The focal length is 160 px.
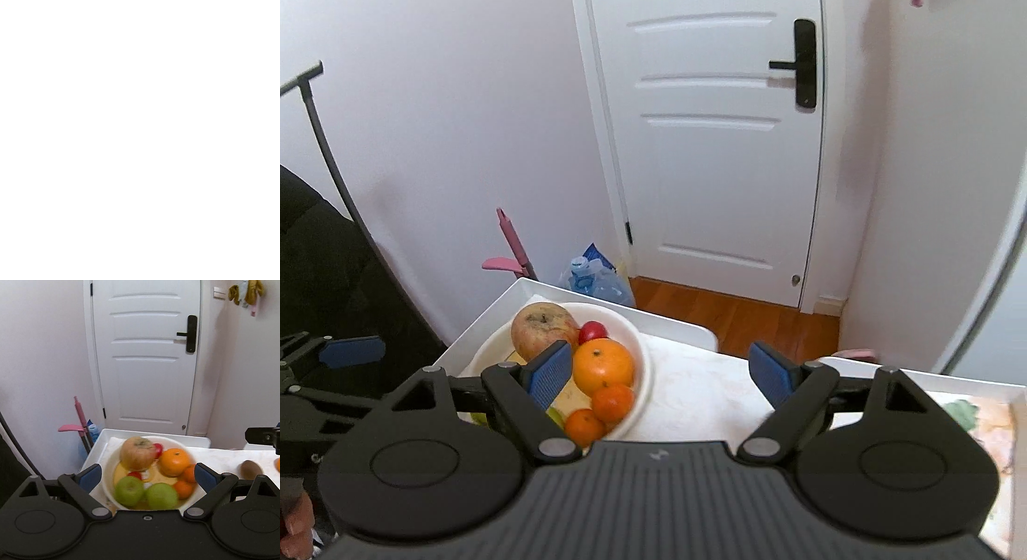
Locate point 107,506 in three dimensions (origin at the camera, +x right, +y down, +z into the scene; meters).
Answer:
(-0.063, 0.161, 0.268)

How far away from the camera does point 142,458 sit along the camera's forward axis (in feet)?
0.977

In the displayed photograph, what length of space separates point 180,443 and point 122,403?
42.31 inches

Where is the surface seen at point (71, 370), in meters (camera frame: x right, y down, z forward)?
(-0.458, -0.337, 0.976)

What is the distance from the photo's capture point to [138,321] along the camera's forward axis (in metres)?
0.979

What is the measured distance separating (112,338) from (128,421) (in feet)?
2.468

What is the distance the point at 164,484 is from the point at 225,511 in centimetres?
21.4

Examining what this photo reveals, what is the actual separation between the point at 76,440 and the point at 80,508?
1.152 metres

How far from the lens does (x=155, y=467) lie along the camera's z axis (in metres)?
0.343

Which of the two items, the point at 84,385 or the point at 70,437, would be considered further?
the point at 84,385

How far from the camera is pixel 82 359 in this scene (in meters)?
1.086

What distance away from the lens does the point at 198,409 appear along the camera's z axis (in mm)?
1298

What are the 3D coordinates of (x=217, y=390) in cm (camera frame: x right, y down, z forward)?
(60.7, -24.2, 114.4)

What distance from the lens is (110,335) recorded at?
1.065 meters

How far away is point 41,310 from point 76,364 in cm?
49.5

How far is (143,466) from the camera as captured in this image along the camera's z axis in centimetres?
30.7

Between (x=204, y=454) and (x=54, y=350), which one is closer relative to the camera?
(x=204, y=454)

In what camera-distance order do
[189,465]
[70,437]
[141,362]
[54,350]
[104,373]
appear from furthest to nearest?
[104,373], [141,362], [70,437], [54,350], [189,465]

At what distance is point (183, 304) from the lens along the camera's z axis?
0.851 m

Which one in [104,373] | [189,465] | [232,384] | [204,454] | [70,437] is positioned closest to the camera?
[189,465]

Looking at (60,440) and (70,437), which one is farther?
(70,437)

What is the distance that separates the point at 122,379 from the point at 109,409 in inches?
12.98

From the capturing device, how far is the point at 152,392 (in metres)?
1.282
